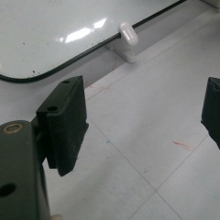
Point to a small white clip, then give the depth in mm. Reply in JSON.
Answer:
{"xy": [128, 35], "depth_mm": 177}

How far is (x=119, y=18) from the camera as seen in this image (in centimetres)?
18.0

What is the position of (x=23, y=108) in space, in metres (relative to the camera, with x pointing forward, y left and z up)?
(0.174, 0.071, 0.001)

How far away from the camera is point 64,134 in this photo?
0.267 ft

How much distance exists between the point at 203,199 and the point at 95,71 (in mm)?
142

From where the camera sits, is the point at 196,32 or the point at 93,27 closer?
the point at 93,27

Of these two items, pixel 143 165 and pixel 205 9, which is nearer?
pixel 143 165

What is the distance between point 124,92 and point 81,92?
3.20 inches

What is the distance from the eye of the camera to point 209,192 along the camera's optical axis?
0.440 feet

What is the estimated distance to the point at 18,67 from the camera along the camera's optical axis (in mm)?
147

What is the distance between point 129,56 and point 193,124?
0.091 m

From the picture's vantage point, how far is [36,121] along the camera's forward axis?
86 mm

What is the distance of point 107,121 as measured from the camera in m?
0.167

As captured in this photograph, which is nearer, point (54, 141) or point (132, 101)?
point (54, 141)

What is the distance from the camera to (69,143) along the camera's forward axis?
0.276 ft

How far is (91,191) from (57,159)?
0.207 ft

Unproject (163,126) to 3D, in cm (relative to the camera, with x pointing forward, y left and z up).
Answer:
(16.4, -4.5, -1.4)

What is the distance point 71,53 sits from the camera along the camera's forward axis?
6.37 inches
